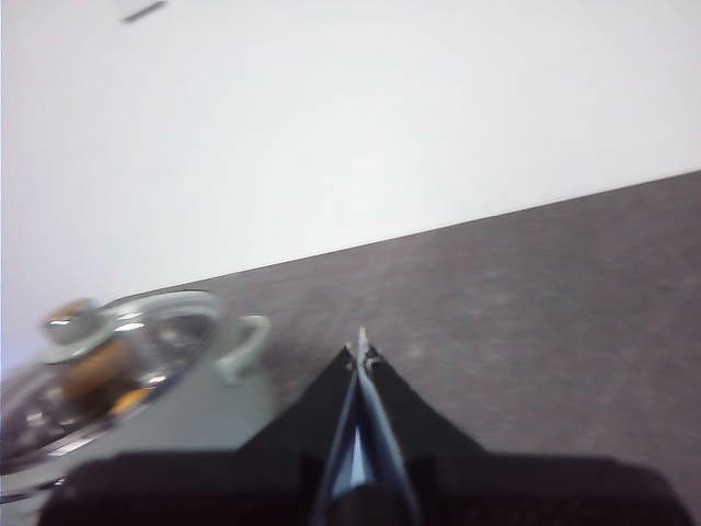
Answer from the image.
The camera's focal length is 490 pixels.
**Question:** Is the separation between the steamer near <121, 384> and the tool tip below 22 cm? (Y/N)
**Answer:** N

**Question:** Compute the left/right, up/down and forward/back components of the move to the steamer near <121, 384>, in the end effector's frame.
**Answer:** left: 23.0 cm; down: 21.3 cm; forward: 29.1 cm

